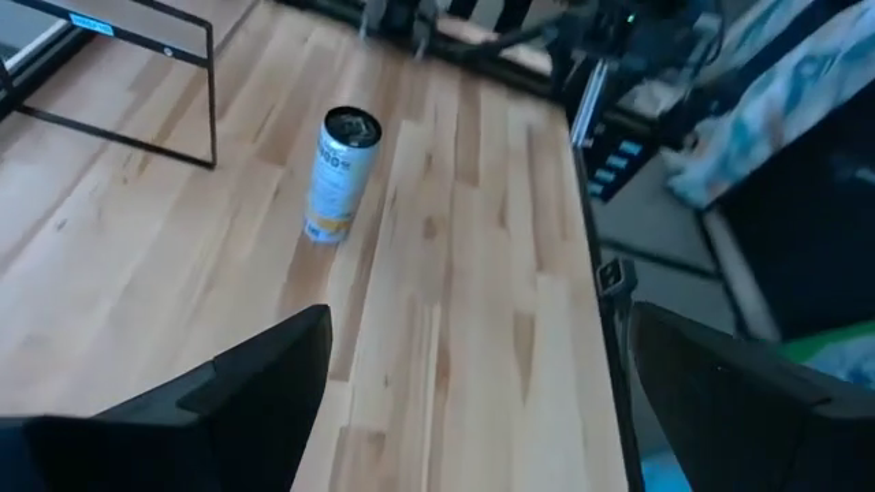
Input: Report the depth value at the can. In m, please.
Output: 0.395
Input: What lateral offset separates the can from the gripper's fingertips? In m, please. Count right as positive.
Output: -0.094
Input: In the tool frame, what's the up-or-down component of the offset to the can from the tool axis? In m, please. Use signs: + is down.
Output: -0.006
